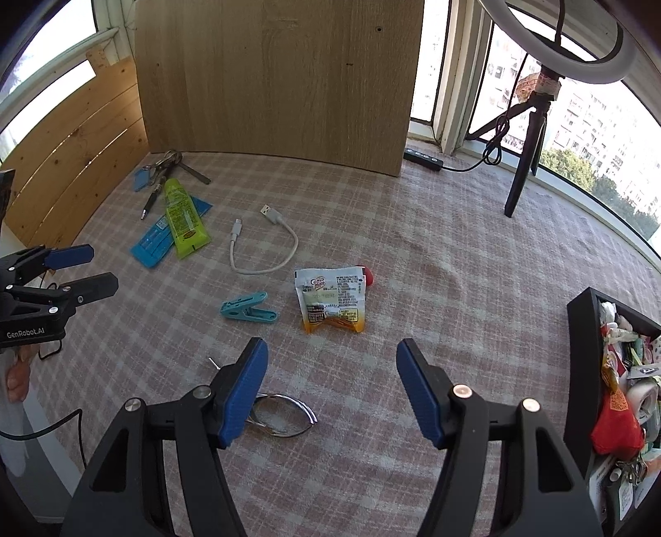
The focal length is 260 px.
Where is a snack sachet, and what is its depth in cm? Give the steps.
Position in the image: (332, 304)
Opposite edges: (298, 299), (365, 299)
Size in pixels = 365 - 298 = 67 px
Physical size: about 5.7 cm
Distance = focal length * physical size / size in pixels = 260 * 5.7 / 67 = 22.1 cm
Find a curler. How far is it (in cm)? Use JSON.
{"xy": [281, 419], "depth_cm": 17.8}
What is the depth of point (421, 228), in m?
0.27
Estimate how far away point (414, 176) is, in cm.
32.6
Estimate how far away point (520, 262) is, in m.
0.25
